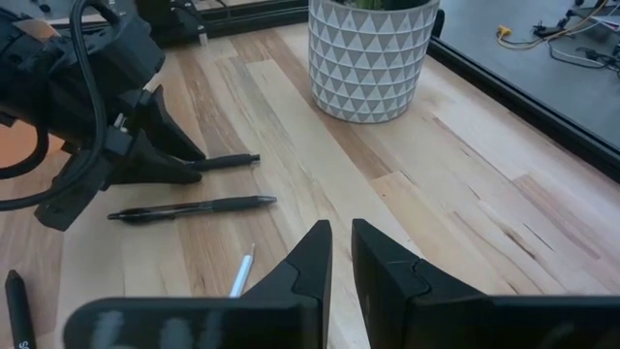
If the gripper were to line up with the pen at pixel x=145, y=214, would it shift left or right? The answer is left.
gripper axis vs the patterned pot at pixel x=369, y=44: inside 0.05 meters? nope
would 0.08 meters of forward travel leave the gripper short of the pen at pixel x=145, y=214 yep
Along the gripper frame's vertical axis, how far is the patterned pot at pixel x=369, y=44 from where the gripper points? The gripper should go 2.7 inches up.
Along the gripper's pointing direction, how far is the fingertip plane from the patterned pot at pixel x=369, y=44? 8.8 inches or so.
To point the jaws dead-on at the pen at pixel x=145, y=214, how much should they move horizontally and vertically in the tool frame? Move the gripper 6.0 inches left and 2.7 inches down.
